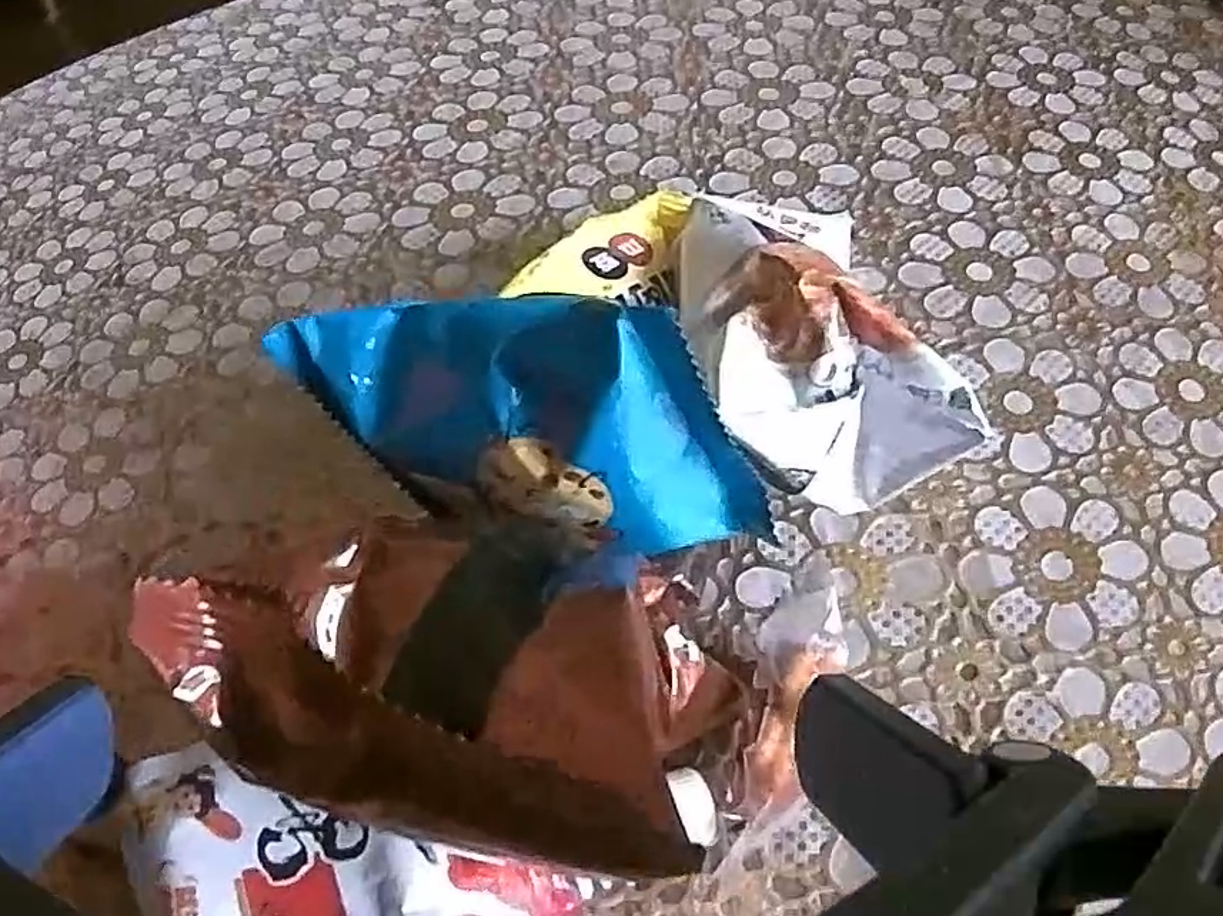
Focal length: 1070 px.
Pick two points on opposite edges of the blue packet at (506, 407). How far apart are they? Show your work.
Actual span: about 8.8 cm
Endpoints: (286, 372), (736, 445)
Span in pixels = sqrt((736 - 286)^2 + (445 - 372)^2) = 456 px
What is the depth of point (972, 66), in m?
0.317
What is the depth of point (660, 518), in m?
0.189
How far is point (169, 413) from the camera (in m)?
0.300
